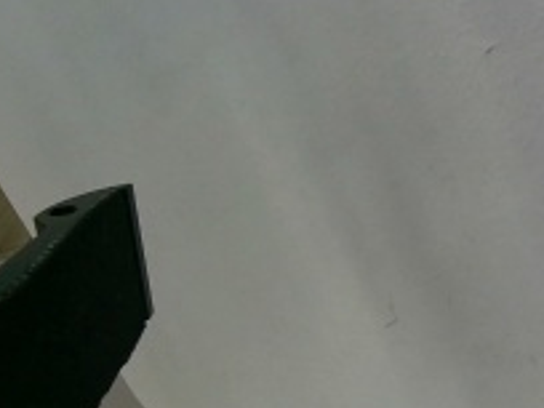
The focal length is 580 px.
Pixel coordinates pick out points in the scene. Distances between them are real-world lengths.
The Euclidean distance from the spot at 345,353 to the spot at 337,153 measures 2.8 inches.
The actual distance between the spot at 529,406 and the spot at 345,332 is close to 2.9 inches.
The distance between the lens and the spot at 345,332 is 8.0 inches.
